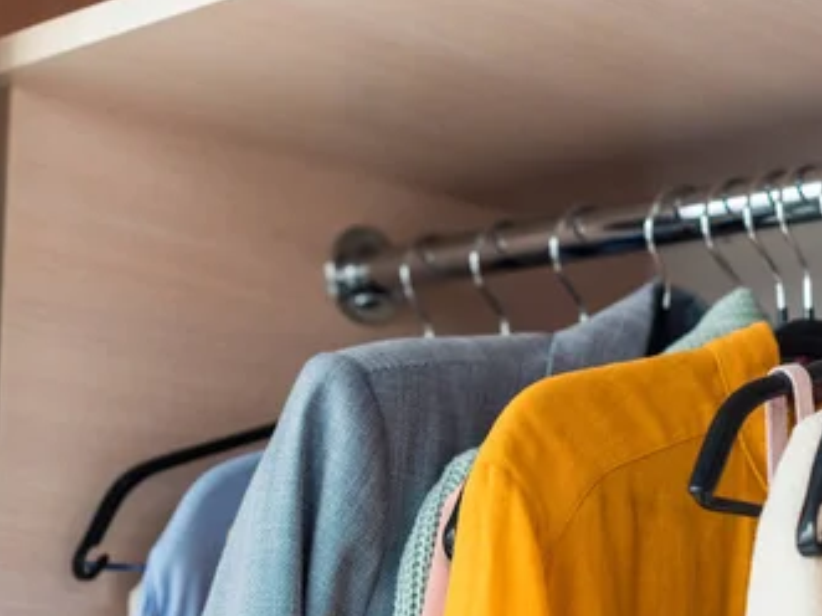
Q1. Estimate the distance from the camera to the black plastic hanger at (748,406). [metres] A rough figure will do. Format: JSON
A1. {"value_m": 1.4}

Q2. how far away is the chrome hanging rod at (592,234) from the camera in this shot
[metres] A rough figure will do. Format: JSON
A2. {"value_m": 1.7}

